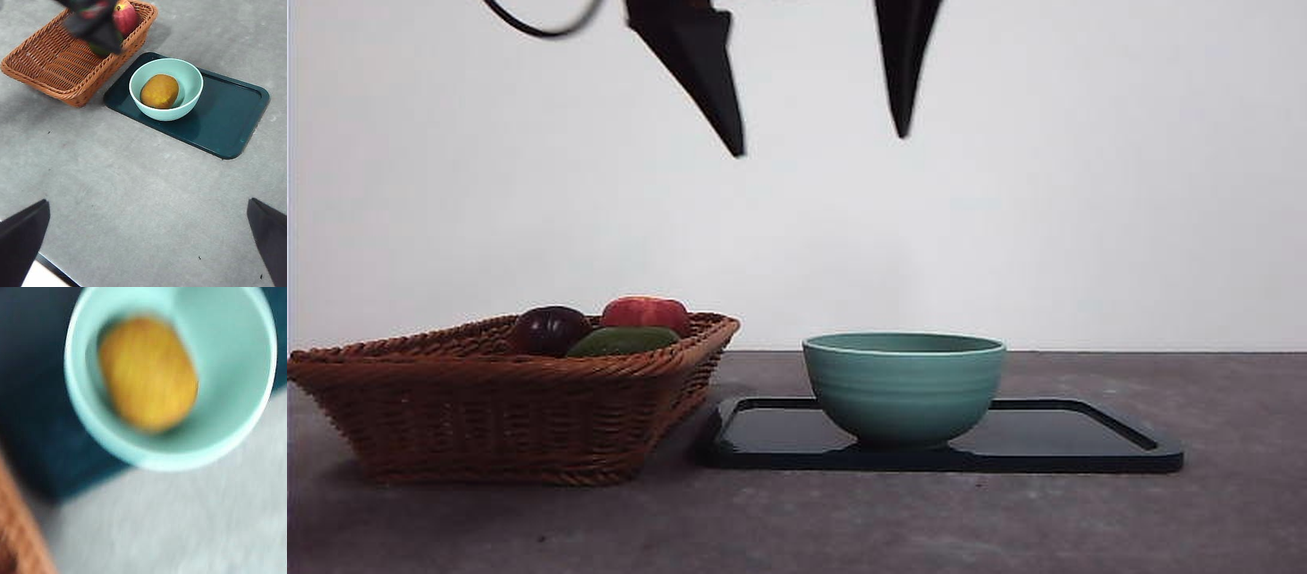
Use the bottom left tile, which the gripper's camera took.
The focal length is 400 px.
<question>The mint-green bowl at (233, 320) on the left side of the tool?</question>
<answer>No</answer>
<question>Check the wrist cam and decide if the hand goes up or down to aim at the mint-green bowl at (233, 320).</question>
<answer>up</answer>
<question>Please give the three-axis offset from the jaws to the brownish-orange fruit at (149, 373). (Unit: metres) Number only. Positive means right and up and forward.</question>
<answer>[0.003, 0.027, 0.136]</answer>
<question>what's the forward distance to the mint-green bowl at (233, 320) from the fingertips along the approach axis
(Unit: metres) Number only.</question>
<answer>0.163</answer>
